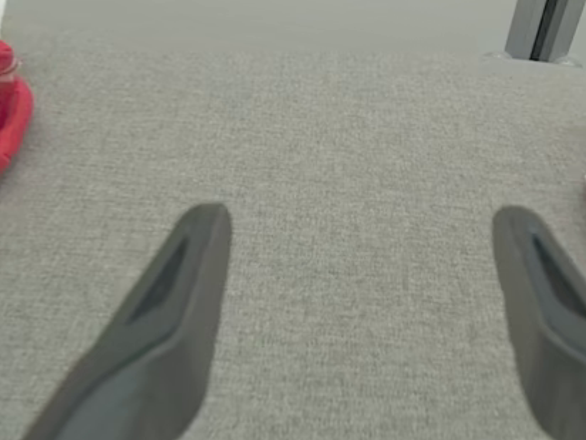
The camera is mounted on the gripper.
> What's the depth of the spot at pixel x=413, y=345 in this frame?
0.207 m or so.
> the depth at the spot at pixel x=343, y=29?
I'd estimate 0.675 m.
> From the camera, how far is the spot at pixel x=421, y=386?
About 0.196 m.
